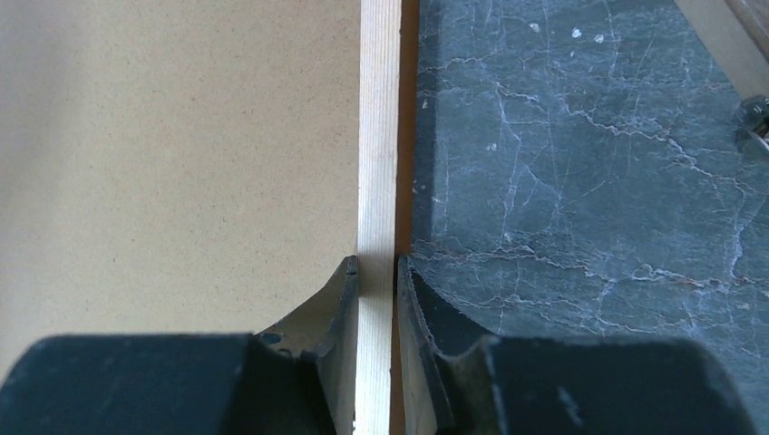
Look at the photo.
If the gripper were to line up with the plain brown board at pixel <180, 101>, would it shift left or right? left
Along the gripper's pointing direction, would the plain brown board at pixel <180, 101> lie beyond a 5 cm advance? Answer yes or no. Yes.
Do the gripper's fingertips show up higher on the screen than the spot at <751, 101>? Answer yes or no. No.
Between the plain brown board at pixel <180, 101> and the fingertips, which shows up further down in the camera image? The fingertips.
